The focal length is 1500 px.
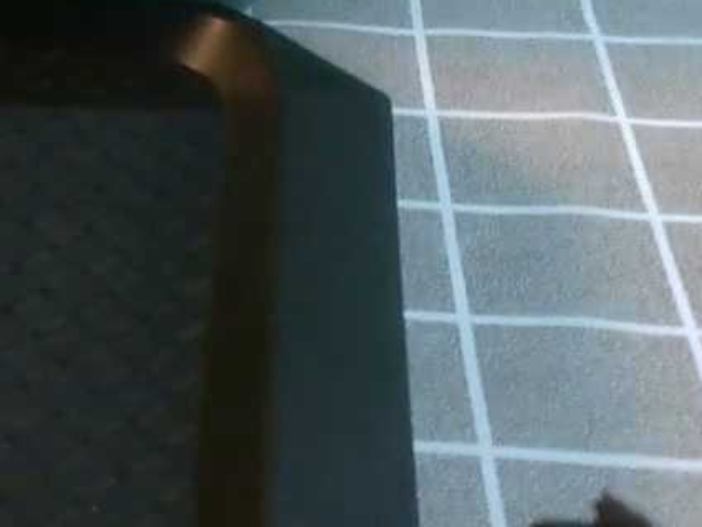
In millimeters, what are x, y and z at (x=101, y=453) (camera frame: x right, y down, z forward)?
(-48, 37, 291)

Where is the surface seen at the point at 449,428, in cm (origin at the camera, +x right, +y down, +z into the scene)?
(2.0, 3.3, 31.3)

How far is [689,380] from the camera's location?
1.093ft

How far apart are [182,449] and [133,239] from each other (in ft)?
0.213

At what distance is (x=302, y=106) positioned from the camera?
0.341 m

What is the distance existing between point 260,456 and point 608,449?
8.4 cm

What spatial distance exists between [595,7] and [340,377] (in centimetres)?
20.6

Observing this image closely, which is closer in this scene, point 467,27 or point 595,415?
point 595,415

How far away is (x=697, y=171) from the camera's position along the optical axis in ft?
1.280

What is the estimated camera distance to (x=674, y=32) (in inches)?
17.33

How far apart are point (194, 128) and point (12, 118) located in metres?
0.046

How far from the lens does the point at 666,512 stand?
0.304 m

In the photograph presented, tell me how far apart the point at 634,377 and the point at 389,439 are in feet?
0.274

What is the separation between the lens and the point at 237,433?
282 mm

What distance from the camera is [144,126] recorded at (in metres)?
0.374

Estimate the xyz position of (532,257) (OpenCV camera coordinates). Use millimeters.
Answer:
(41, -1, 358)

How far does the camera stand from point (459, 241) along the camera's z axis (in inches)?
14.15

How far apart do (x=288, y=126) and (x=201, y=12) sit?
7.4cm

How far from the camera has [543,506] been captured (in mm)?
301

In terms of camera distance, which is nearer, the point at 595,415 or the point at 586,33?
the point at 595,415
